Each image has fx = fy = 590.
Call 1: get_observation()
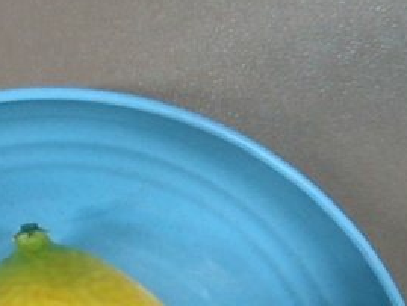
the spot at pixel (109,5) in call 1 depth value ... 159 mm.
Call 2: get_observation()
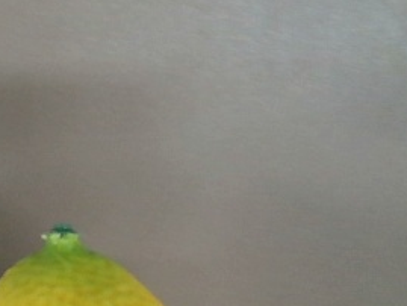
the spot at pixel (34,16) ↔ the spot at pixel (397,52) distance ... 161 mm.
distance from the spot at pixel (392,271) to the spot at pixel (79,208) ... 153 mm.
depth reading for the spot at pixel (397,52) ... 278 mm.
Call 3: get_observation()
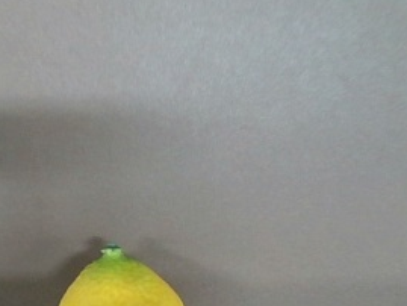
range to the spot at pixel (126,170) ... 261 mm.
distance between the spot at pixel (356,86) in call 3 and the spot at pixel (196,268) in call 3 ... 107 mm.
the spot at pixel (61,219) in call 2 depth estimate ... 263 mm.
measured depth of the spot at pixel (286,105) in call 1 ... 169 mm.
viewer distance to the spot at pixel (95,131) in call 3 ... 257 mm.
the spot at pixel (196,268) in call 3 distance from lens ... 270 mm.
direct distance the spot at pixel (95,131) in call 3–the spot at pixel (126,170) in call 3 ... 22 mm.
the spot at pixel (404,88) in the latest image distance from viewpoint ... 273 mm.
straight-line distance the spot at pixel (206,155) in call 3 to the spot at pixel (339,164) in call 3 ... 60 mm.
